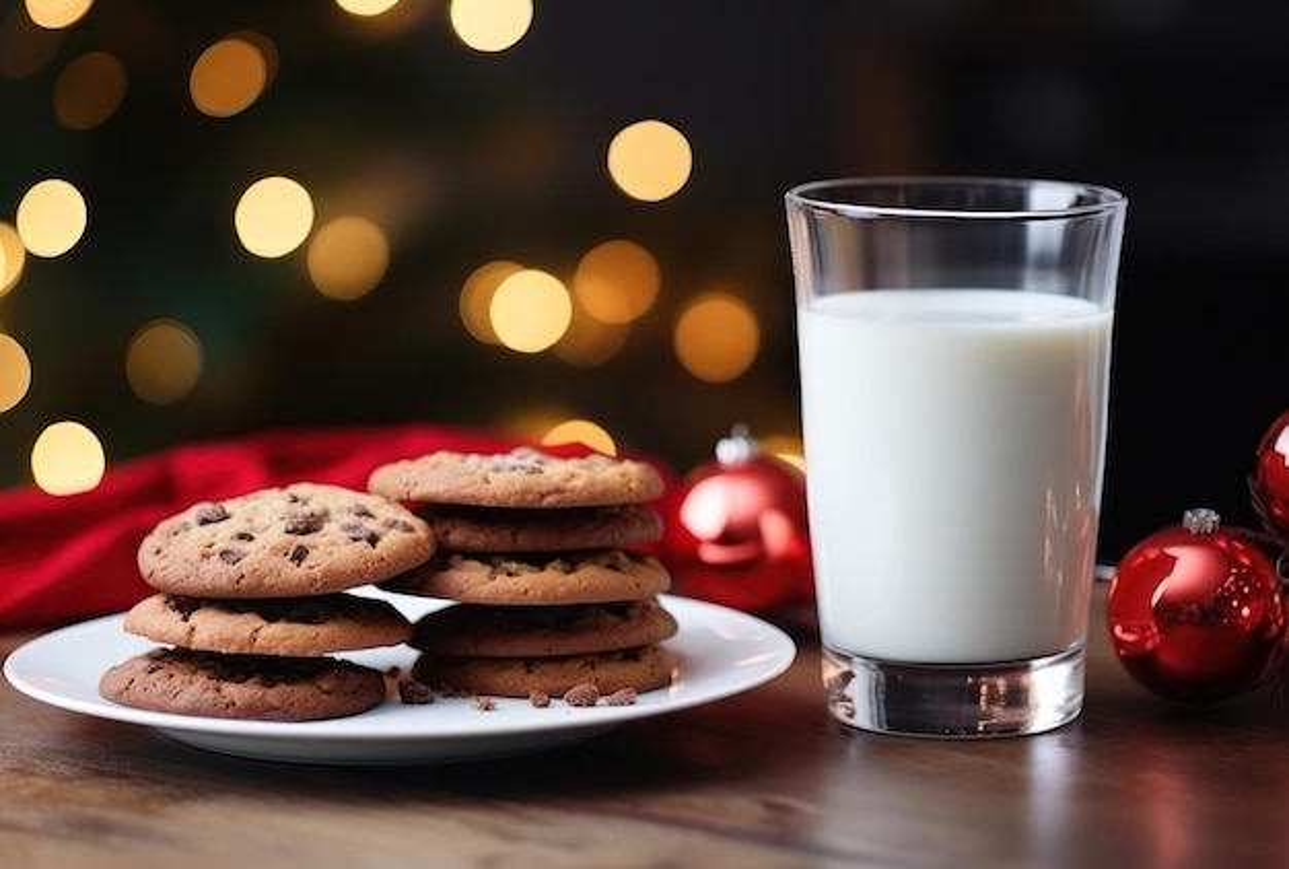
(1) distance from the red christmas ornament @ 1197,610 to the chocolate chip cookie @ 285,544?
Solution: Around 22.6 centimetres
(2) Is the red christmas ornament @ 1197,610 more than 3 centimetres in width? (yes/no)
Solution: Yes
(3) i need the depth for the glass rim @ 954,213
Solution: Around 75.0 centimetres
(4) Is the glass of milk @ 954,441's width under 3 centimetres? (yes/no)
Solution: No
